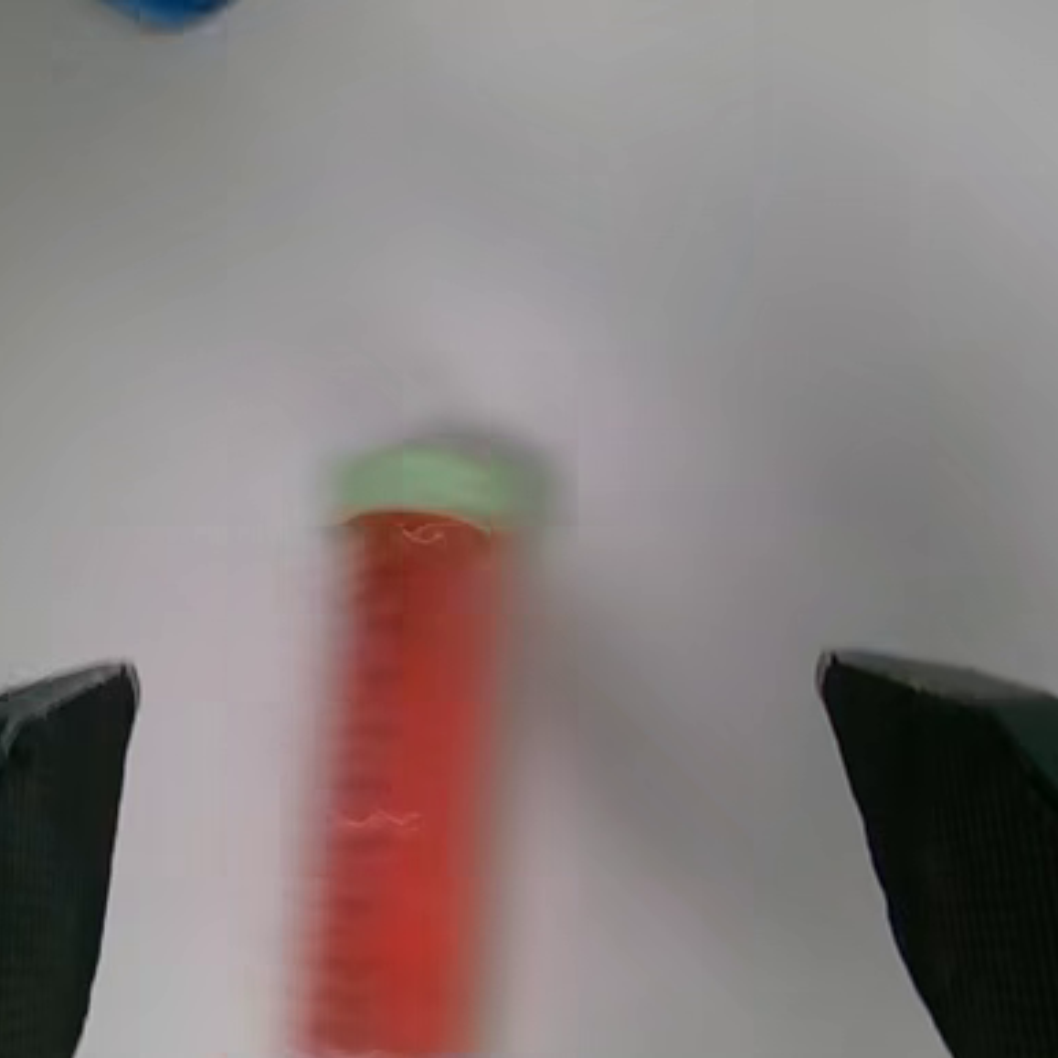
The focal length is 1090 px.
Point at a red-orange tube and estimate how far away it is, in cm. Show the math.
Pixel: (415, 777)
Edges: (334, 778), (490, 790)
Apparent span = sqrt((490 - 334)^2 + (790 - 778)^2) = 156 px
Actual span ≈ 2.7 cm
Depth = focal length * actual span / apparent span = 1090 * 2.7 / 156 = 18.9 cm
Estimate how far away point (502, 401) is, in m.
0.204
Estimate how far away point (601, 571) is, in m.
0.195
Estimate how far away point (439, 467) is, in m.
0.184
